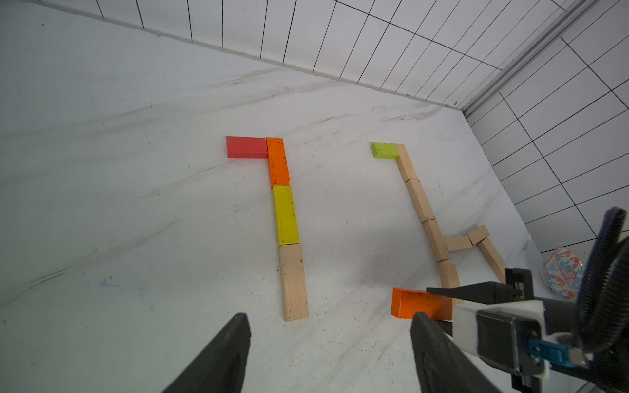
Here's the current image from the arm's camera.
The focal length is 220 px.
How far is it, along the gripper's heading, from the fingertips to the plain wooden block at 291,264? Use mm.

roughly 165 millimetres

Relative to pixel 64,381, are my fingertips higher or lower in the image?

higher

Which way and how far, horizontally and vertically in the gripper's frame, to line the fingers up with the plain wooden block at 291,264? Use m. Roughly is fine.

0.05 metres to the left, then 0.12 metres down

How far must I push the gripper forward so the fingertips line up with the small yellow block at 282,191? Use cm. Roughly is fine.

roughly 24 centimetres

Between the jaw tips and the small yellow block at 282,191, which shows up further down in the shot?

the jaw tips

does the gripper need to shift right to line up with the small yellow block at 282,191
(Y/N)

N

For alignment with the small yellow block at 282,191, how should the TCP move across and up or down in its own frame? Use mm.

65 millimetres to the left, then 57 millimetres down

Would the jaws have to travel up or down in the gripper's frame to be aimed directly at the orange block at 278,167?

down

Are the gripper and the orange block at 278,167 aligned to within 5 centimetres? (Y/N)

N

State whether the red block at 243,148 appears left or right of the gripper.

left

